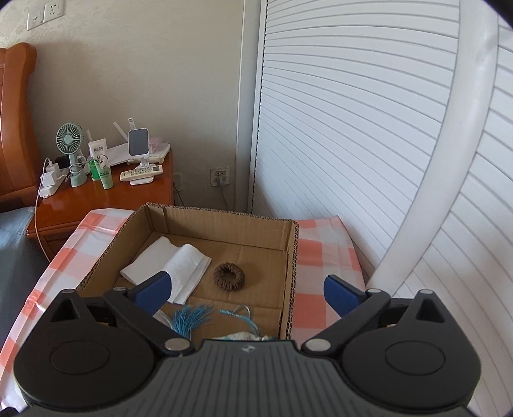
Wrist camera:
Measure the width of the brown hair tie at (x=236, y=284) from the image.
For the brown hair tie at (x=236, y=284), the width is 0.044 metres.
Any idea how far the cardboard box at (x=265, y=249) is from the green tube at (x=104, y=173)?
Going straight from the cardboard box at (x=265, y=249) to the green tube at (x=104, y=173) covers 0.534 metres.
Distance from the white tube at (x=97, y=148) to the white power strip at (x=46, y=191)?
The direct distance between the white power strip at (x=46, y=191) and the white tube at (x=97, y=148) works out to 0.273 metres.
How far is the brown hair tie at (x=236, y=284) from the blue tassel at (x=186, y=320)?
The distance from the brown hair tie at (x=236, y=284) to the blue tassel at (x=186, y=320) is 0.085 metres.
